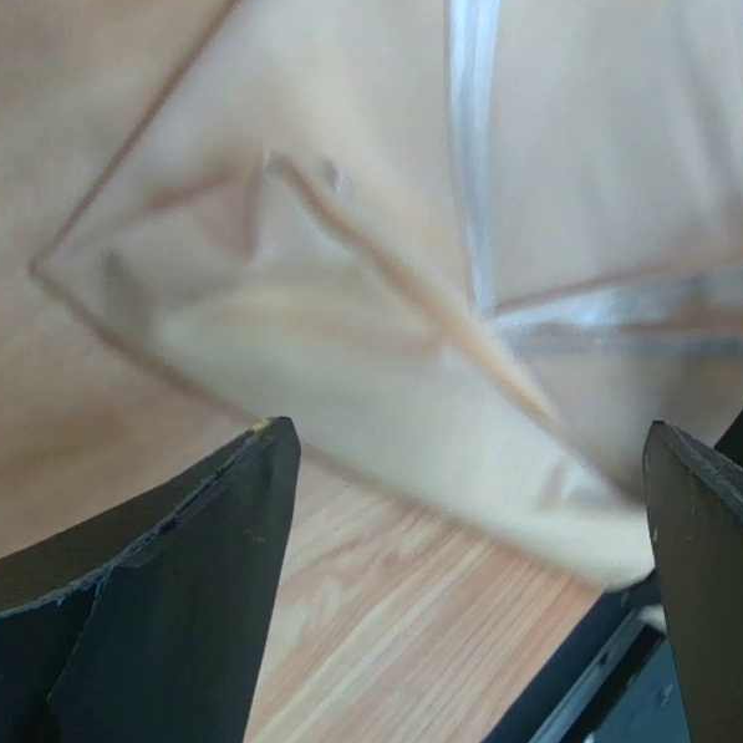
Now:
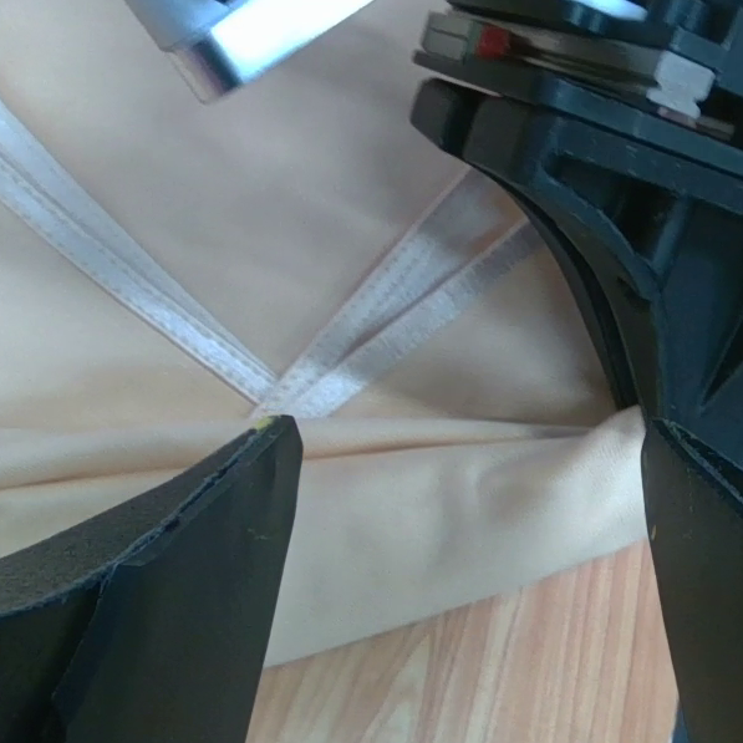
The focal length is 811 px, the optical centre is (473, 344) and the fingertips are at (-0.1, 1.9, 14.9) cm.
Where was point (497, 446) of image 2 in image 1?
[568, 454]
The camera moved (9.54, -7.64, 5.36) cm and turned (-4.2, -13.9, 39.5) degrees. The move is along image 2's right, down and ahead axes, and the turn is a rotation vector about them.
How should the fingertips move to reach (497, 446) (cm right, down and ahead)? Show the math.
Match in image 1: (568, 454)
Lens distortion: small
Without the rotation = (568, 454) rotated by (4.2, 13.9, -39.5) degrees = (793, 245)
Shift in x = 793 − 497 = 296 px
Pixels from centre = 793 − 473 = 320 px
Depth = (focal length × move right − pixels from centre × move ahead) ÷ shift = (811 × 9.54 − 320 × 5.36) ÷ 296 = (7736.94 − 1715.2) ÷ 296 = 6021.74 ÷ 296 = 20.3 cm
Right of the camera = (x − centre x) × depth ÷ focal length = (497 − 473) × 20.3 ÷ 811 = 0.6 cm
Down from the camera = (y − centre y) × depth ÷ focal length = (446 − 344) × 20.3 ÷ 811 = 2.6 cm
From the fingertips = (right, down, depth) − fingertips = (0.6, 2.6, 20.3) − (-0.1, 1.9, 14.9) = (0.7, 0.7, 5.4) cm
Between the fingers? no
